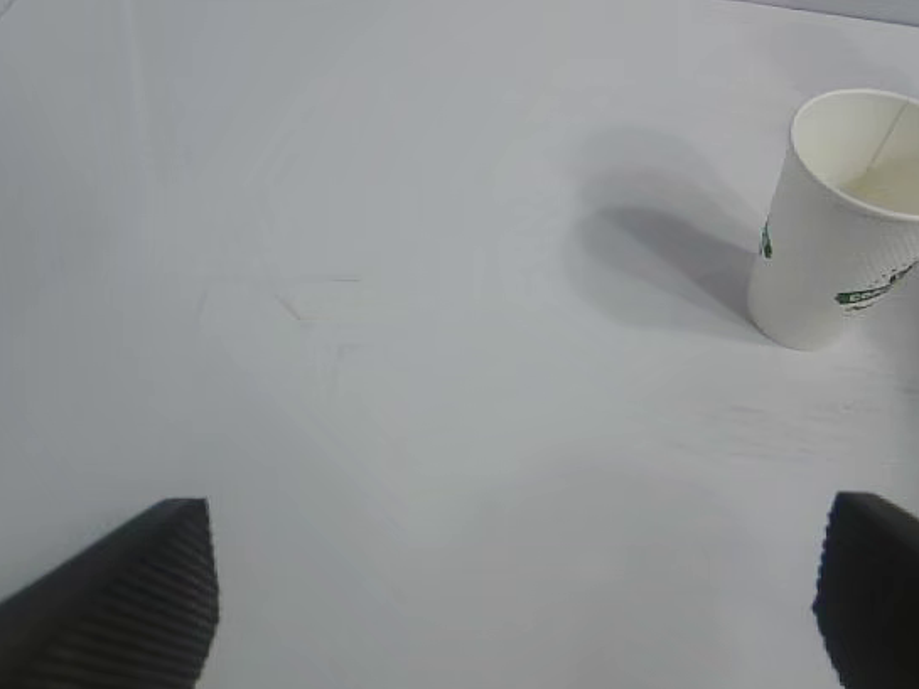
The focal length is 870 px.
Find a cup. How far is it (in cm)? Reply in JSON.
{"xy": [857, 221], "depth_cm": 38.2}
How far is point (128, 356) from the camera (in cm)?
43.4
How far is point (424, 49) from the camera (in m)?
0.617
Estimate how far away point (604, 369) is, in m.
0.457
